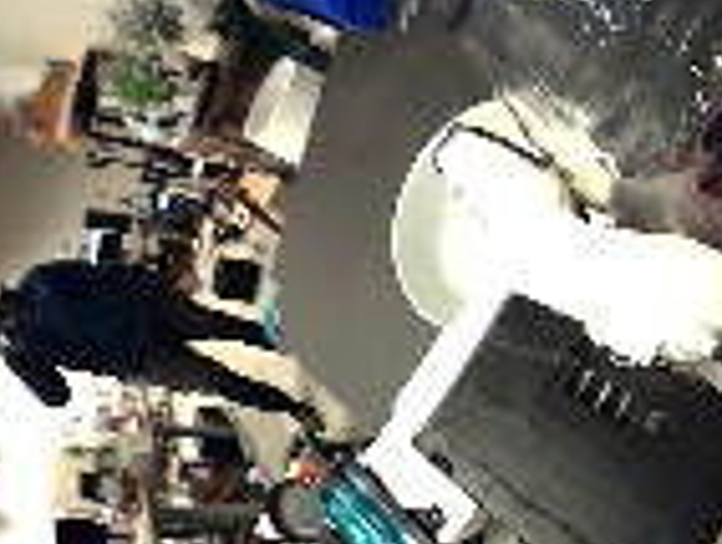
Depth of the point at <48, 83> from the viewer? I need it in m. Reply in plain English.
Somewhere near 1.76 meters.
Need depth of the point at <155, 378> from the camera. I need it in m. Reply in plain English.
Estimated at 1.51 meters.
delta depth the point at <272, 399> vs the point at <348, 38>? I need it in m. Reply in plain English.
Around 1.22 meters, I think.
Compared with the point at <302, 348>, is the point at <124, 338> farther from the camera?
Yep
Can you measure the point at <48, 83> to the point at <155, 378>? I need it in m. Reply in plain English.
The distance is about 1.85 meters.
